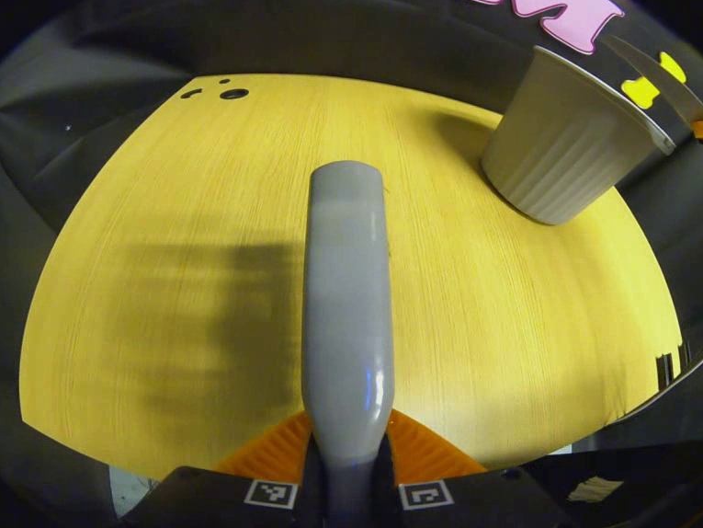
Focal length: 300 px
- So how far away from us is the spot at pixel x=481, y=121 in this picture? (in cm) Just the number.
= 52.8
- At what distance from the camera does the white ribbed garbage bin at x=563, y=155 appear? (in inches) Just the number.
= 10.2
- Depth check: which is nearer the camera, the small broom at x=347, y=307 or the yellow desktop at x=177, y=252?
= small broom
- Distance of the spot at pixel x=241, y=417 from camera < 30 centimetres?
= yes
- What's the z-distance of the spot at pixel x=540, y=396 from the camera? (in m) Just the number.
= 0.233
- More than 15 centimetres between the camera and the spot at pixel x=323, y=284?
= no
